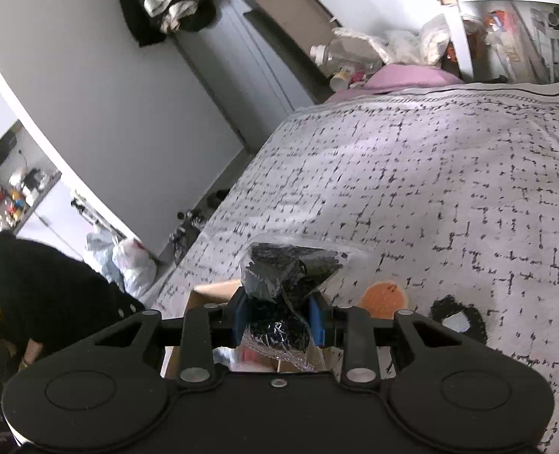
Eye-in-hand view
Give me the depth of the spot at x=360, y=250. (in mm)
348 mm
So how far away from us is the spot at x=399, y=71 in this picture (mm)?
609 mm
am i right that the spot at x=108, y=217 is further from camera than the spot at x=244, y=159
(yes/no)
no
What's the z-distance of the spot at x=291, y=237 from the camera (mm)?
433 mm
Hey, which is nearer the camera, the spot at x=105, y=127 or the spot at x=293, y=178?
the spot at x=293, y=178
